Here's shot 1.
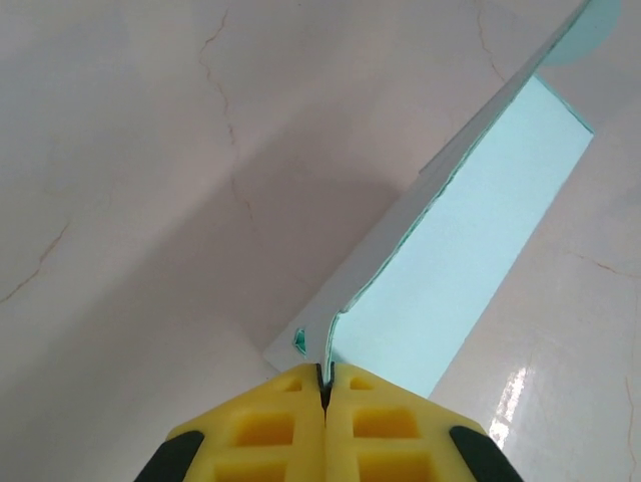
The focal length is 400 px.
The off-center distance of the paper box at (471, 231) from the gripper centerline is 4.9 centimeters right.
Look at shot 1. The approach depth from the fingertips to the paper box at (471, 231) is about 5.3 centimeters.
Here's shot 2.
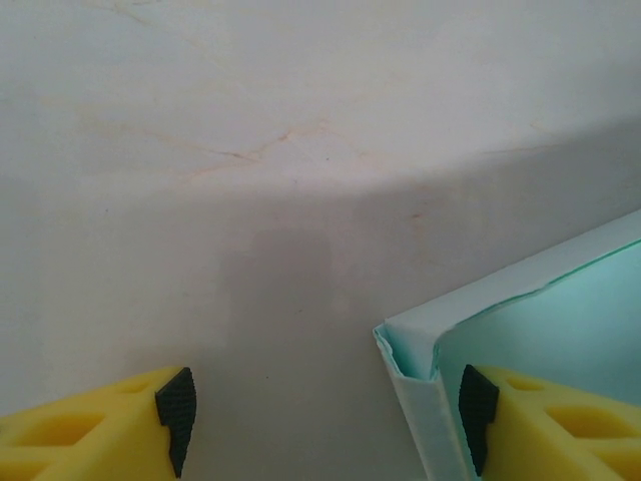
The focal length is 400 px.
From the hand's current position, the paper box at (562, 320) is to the right.
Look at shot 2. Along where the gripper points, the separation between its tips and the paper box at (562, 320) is 1.8 centimeters.
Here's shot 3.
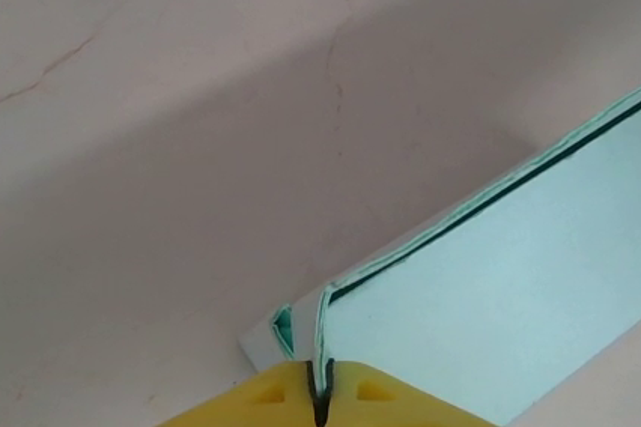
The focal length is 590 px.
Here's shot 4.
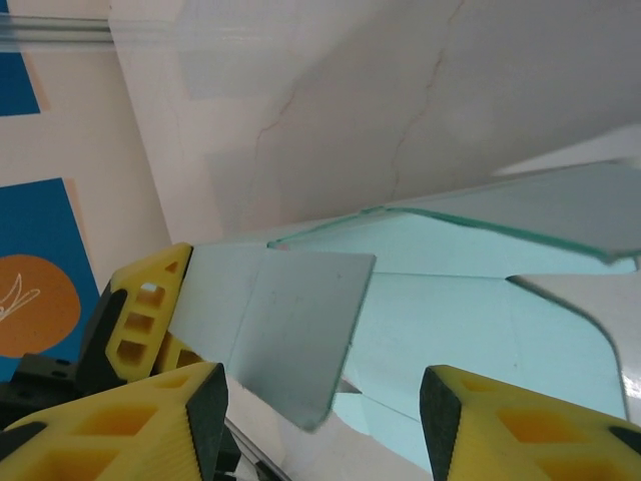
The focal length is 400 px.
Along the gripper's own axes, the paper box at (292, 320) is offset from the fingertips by 0.8 centimeters left, 1.5 centimeters up and 0.5 centimeters forward.
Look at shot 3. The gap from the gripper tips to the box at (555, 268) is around 7.1 centimeters.
